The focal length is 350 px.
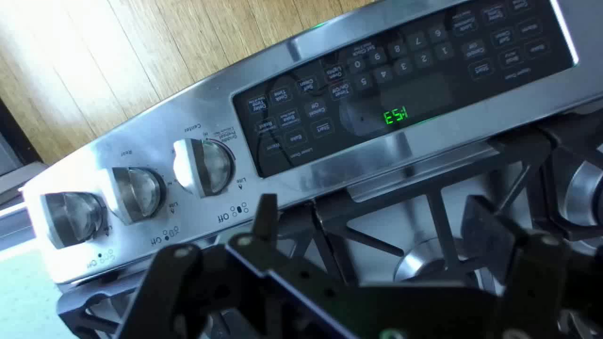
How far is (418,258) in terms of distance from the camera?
13.21 inches

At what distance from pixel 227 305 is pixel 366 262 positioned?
0.250 meters

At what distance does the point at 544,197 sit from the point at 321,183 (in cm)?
22.1

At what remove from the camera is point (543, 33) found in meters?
0.304

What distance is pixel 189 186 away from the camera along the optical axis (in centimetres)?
30.2

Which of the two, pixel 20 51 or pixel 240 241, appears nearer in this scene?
pixel 240 241

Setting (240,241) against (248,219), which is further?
(248,219)

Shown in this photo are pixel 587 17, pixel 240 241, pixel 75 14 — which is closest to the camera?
pixel 240 241

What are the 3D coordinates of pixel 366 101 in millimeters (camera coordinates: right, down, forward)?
(58, -64, 320)

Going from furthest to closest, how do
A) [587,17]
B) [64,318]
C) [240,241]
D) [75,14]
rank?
1. [75,14]
2. [64,318]
3. [587,17]
4. [240,241]

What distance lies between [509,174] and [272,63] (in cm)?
24.0

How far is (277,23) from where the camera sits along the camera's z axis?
46.77 inches

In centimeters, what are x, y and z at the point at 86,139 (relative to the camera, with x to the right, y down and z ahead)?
(-84.6, -12.1, 134.5)

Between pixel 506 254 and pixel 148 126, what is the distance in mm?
307

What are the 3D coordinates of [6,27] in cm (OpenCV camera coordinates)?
(-105.2, -50.8, 122.3)

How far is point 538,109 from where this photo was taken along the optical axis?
11.98 inches

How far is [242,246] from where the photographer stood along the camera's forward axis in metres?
0.112

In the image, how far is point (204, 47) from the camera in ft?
3.993

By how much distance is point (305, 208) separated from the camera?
329 millimetres

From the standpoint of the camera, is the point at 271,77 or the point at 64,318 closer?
the point at 271,77

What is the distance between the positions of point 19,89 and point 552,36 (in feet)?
5.369

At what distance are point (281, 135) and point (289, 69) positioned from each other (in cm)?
6.2

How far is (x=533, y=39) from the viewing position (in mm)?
305
